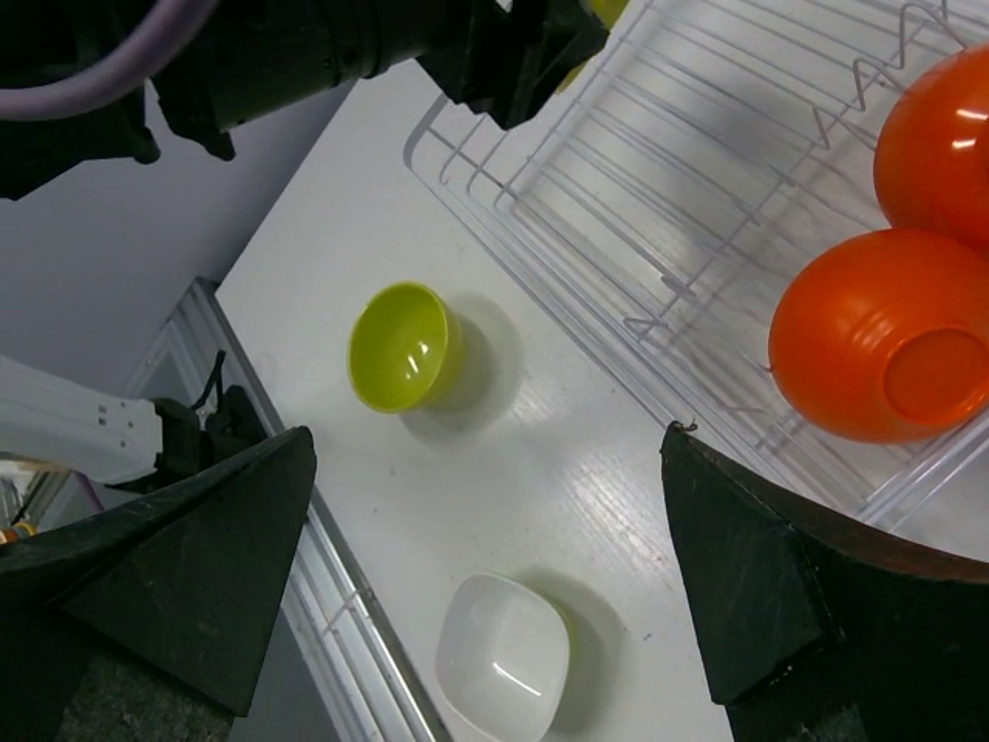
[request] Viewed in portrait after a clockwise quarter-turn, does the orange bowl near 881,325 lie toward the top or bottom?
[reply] bottom
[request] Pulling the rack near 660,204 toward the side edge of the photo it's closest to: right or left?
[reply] right
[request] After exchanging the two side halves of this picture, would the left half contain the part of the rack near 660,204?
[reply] yes
